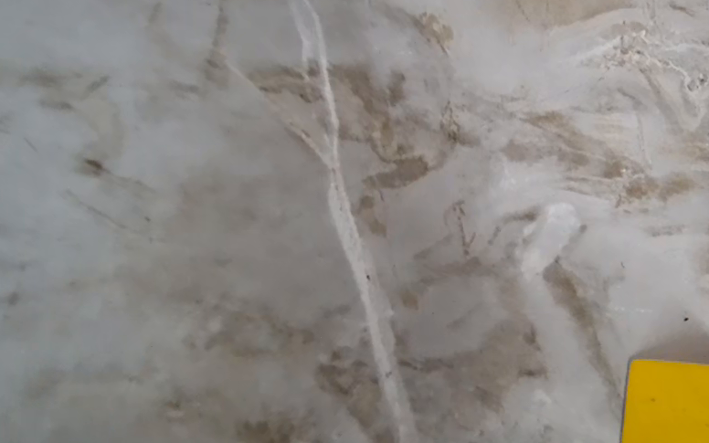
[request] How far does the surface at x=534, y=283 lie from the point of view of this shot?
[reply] 17.7 centimetres
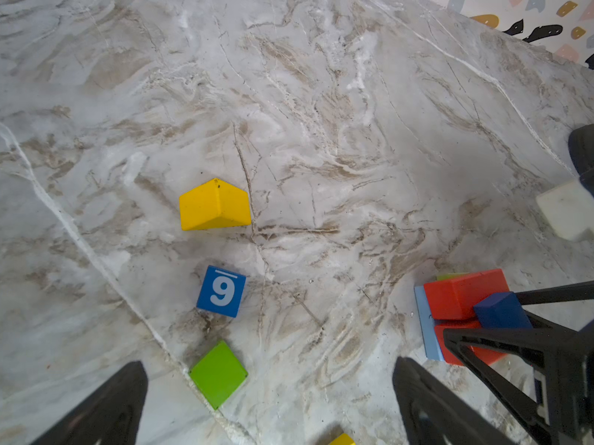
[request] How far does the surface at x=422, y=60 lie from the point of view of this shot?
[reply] 36.9 centimetres
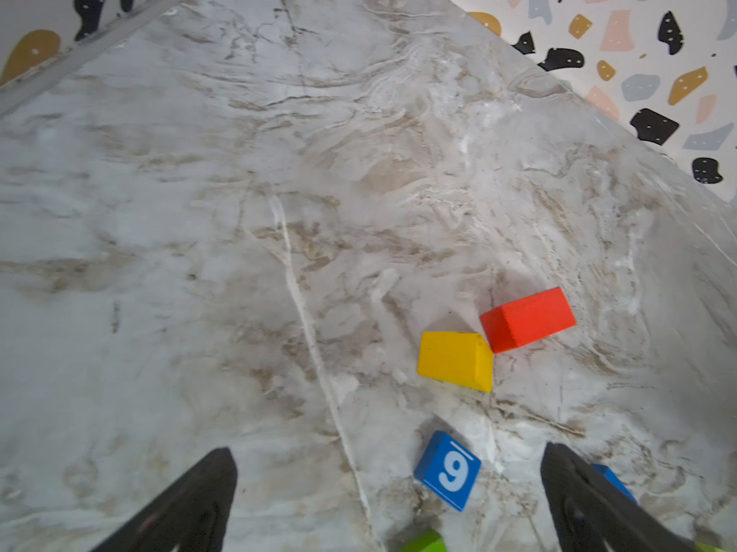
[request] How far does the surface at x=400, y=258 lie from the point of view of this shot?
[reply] 24.0 centimetres
